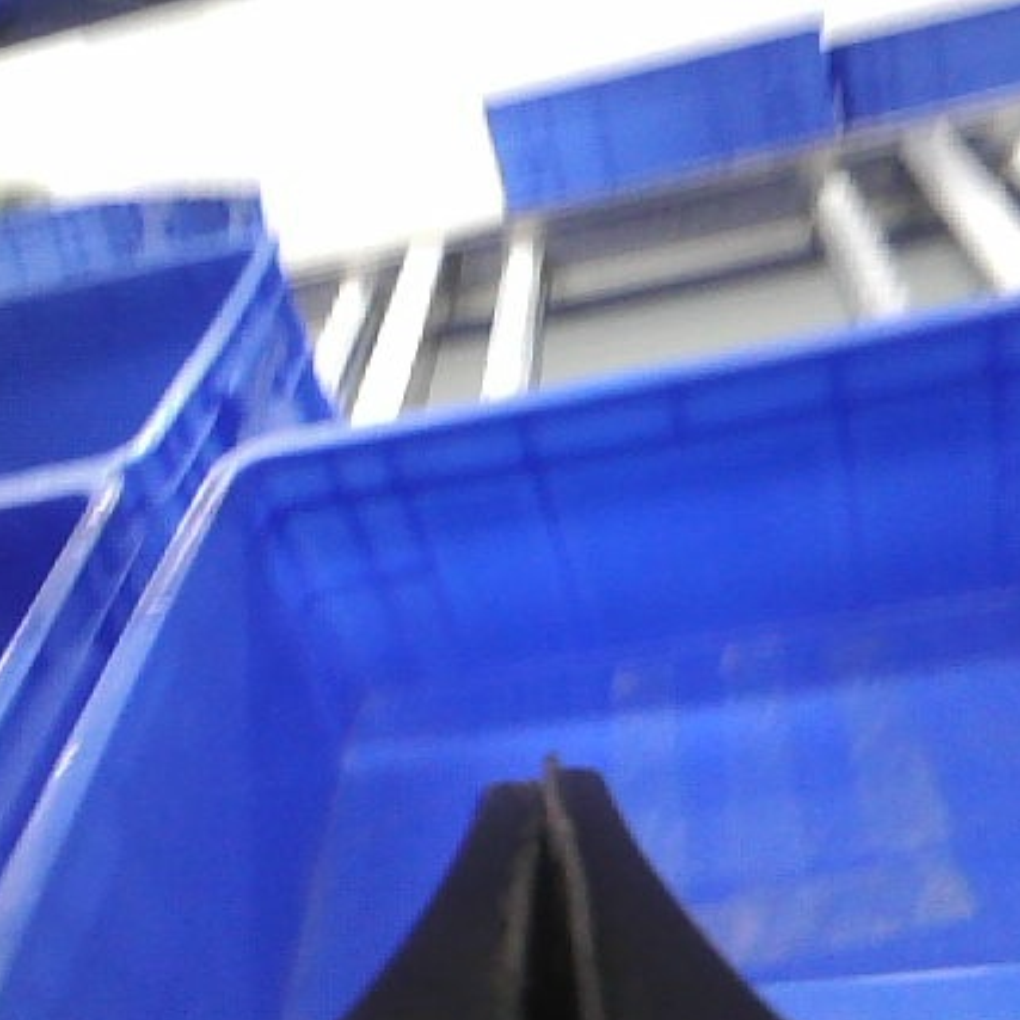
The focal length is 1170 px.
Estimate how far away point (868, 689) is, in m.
0.550
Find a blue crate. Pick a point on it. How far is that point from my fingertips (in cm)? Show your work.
Where the fingertips would meet: at (550, 866), depth ≈ 11.7 cm
Blue crate: at (631, 130), depth ≈ 150.1 cm
Ahead = object depth - fingertip depth = 150.1 - 11.7 = 138.4 cm
Right of the fingertips ≈ 13.9 cm
Down from the fingertips ≈ -55.8 cm
Total distance = √(ahead² + right² + down²) = √(138.4² + 13.9² + (-55.8)²) = 149.9 cm
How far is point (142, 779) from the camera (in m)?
0.418
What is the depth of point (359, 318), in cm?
113.1
